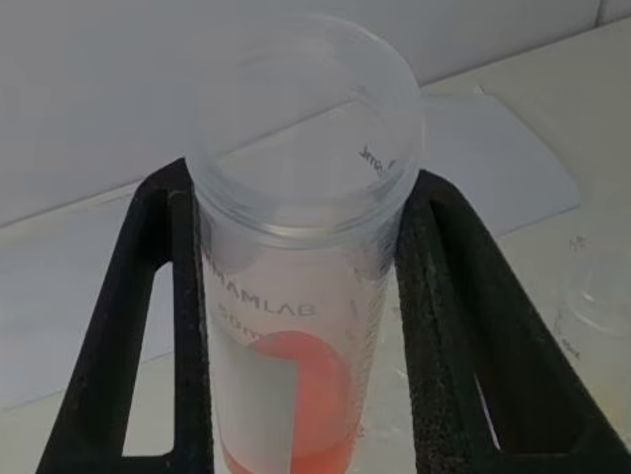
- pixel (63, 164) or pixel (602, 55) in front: pixel (63, 164)
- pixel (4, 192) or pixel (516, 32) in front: pixel (4, 192)
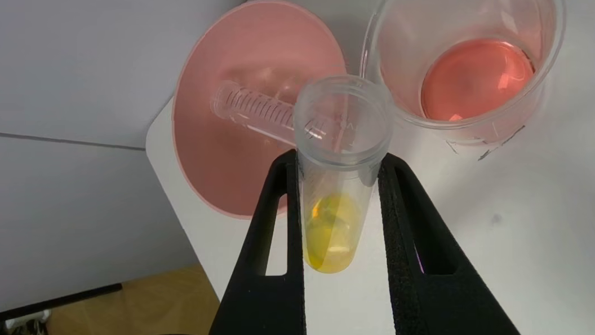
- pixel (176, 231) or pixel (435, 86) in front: pixel (435, 86)
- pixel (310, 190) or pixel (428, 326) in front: pixel (428, 326)
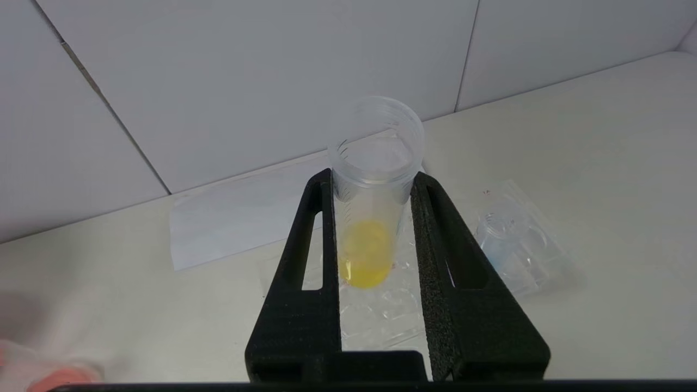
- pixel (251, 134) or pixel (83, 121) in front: pixel (83, 121)
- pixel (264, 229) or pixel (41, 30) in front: pixel (41, 30)
